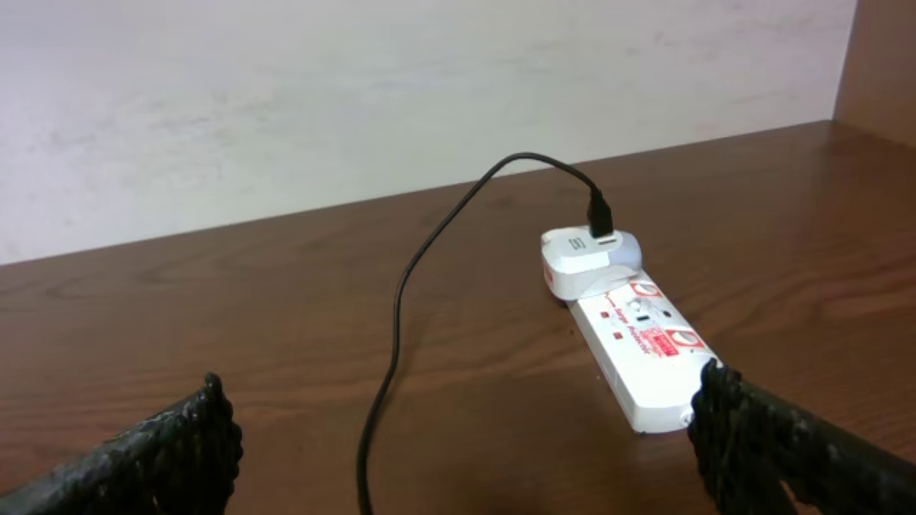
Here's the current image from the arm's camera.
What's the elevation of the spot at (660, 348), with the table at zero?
0.028 metres
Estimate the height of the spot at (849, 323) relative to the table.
0.000 metres
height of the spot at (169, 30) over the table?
0.238 metres
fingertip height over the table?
0.165 metres
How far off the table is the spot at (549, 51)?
0.145 metres
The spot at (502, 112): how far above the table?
0.084 metres
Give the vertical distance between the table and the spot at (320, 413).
0.000 metres
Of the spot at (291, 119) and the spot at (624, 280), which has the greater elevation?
the spot at (291, 119)
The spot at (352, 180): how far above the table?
0.032 metres
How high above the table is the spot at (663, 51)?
0.123 metres
